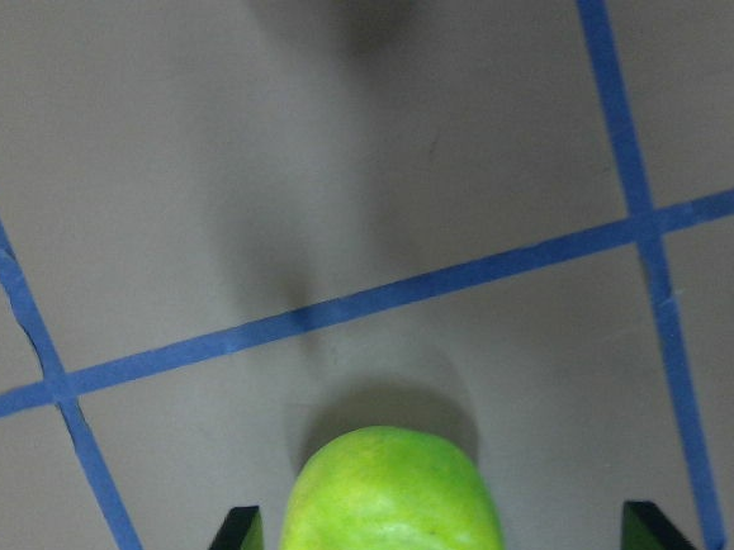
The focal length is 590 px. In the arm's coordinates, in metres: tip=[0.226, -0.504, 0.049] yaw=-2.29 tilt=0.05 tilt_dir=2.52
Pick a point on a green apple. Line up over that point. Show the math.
Green apple: pixel (393, 526)
Where the gripper would land: (430, 463)
Offset right in the picture ≈ -0.012 m
Offset up in the picture ≈ -0.013 m
Picture right, in the arm's axes = (cos(yaw), sin(yaw)) = (cos(-2.29), sin(-2.29)) = (-0.659, -0.752)
Picture up, in the arm's axes = (-sin(yaw), cos(yaw)) = (0.752, -0.659)
Move = offset right * picture right + offset up * picture up = -0.012 * (-0.659, -0.752) + (-0.013) * (0.752, -0.659) = (-0.002, 0.018) m
Target = tip + move = (0.226, -0.504) + (-0.002, 0.018) = (0.224, -0.486) m
Length of the move = sqrt((-0.002)^2 + 0.018^2) = 0.018 m
Lined up before the move (within 0.02 m)? 0.018 < 0.02, so yes
